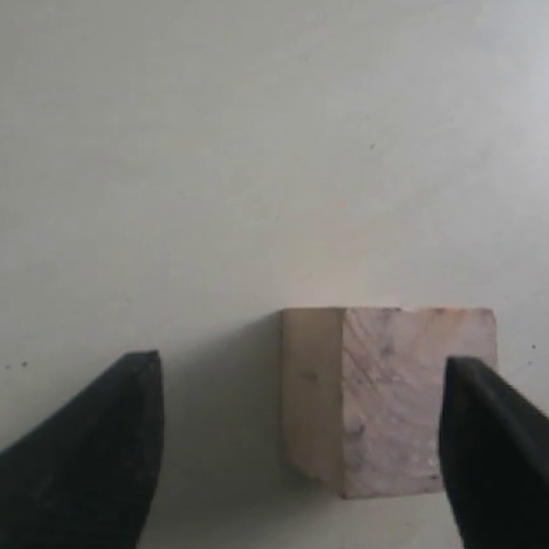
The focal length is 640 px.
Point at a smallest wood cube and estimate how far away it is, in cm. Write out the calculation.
Location: (362, 367)
Edges: (387, 496), (389, 309)
Span in pixels = sqrt((389 - 387)^2 + (496 - 309)^2) = 187 px
True span: about 3.9 cm
Distance from the camera = focal length * true span / span in pixels = 640 * 3.9 / 187 = 13.3 cm
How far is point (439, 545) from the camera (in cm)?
18.3
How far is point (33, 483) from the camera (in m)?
0.074
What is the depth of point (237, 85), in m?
0.178
